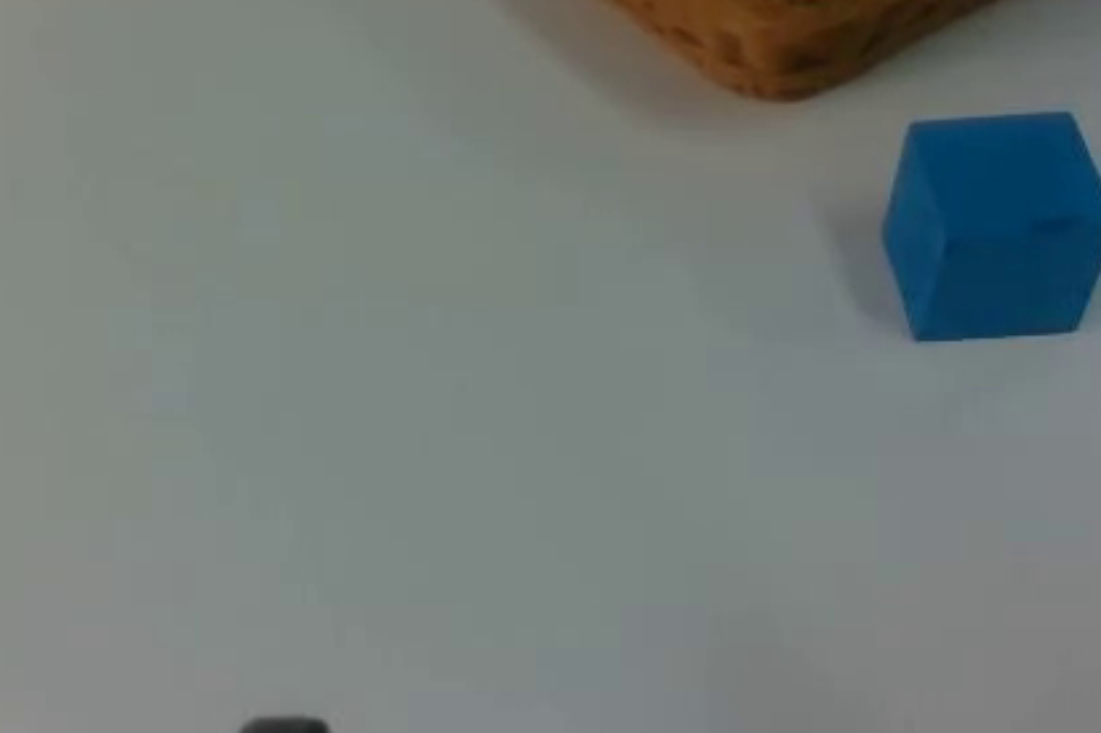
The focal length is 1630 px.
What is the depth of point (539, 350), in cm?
52.3
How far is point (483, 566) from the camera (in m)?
0.471
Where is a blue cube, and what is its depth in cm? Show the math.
Position in the image: (1001, 217)
Edges: (993, 117), (1007, 335)
Size in pixels = √((1007 − 993)² + (335 − 117)²) = 218 px
Actual size ≈ 6.7 cm
Distance from the camera = focal length × actual size / size in pixels = 1630 × 6.7 / 218 = 50.1 cm
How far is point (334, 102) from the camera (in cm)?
60.6
